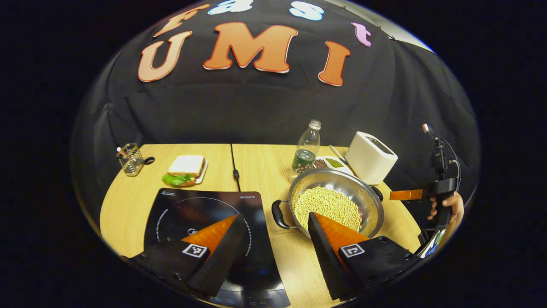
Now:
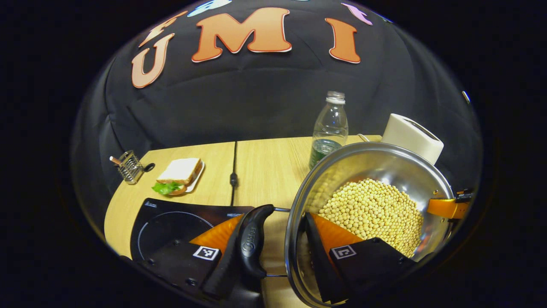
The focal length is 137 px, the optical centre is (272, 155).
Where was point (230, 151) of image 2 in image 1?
[227, 151]
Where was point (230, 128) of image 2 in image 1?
[225, 132]
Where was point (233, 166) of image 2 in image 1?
[233, 164]
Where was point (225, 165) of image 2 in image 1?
[224, 162]
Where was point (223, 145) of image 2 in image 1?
[219, 146]
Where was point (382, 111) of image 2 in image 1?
[353, 126]
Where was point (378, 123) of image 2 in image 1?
[347, 137]
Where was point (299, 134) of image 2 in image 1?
[283, 142]
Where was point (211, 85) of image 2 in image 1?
[216, 93]
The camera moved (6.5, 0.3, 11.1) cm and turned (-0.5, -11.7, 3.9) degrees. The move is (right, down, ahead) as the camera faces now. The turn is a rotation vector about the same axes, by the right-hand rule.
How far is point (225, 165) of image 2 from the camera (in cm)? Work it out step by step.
Same point in image 1: (224, 162)
Lens distortion: small
Corrected for the turn = (224, 162) rotated by (0.5, 11.7, -3.9) degrees = (254, 163)
Shift in x = 254 − 225 = 29 px
Pixels from centre = 254 − 272 = -18 px
Depth = (focal length × move right − pixels from centre × move ahead) / shift = (137 × 6.5 − (-18) × 11.1) / 29 = (890.5 − (-199.8)) / 29 = 1090.3 / 29 = 37.6 cm
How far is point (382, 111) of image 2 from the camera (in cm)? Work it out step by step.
Same point in image 1: (353, 126)
Lens distortion: too large to triangulate
Estimated depth ≈ 42.2 cm
